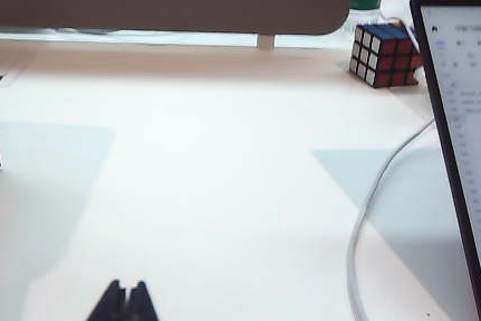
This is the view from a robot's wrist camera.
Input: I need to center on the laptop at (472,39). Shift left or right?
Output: Right!
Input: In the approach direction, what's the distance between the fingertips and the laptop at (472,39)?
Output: 0.228 meters forward.
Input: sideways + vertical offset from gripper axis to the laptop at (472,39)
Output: 0.185 meters right, then 0.047 meters down.
